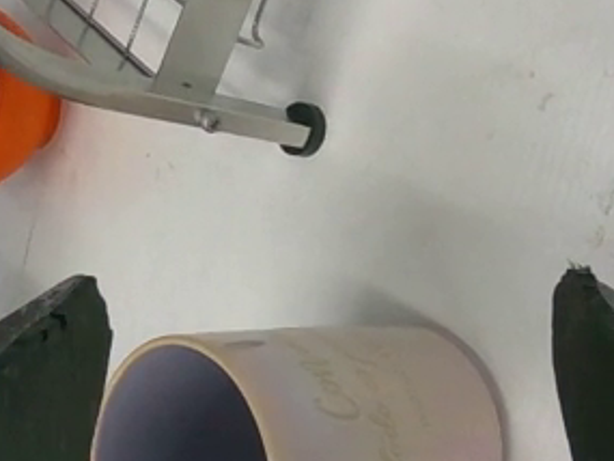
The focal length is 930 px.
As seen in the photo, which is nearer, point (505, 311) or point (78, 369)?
point (78, 369)

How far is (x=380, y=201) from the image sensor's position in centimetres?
37.8

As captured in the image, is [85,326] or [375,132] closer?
[85,326]

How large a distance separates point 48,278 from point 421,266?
0.270 meters

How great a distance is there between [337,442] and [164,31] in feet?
0.941

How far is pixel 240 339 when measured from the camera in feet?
0.919

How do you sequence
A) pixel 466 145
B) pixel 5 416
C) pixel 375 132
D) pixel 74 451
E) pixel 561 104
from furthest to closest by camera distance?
pixel 375 132
pixel 466 145
pixel 561 104
pixel 74 451
pixel 5 416

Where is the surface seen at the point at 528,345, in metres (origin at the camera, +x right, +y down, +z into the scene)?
(0.078, 0.040, 0.328)

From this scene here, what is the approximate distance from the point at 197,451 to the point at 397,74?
0.545 feet

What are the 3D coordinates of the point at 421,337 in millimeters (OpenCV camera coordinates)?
(41, 38, 338)

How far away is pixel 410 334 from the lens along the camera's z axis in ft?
1.111

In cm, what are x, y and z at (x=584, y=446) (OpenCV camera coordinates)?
(3.9, 3.0, 13.1)

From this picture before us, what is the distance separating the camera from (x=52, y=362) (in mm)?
122

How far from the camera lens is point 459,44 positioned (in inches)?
13.95

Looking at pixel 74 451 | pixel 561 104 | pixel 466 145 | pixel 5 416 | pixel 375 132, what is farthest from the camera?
pixel 375 132

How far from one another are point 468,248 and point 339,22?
0.119 meters

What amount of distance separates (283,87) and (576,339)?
11.89 inches

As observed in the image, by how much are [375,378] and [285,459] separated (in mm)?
54

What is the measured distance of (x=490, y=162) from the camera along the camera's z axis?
343 mm

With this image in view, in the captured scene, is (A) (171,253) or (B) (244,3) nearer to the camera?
(B) (244,3)

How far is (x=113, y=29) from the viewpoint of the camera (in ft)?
1.694

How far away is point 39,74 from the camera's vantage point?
0.990ft

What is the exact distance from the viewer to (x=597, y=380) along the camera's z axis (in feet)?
0.405
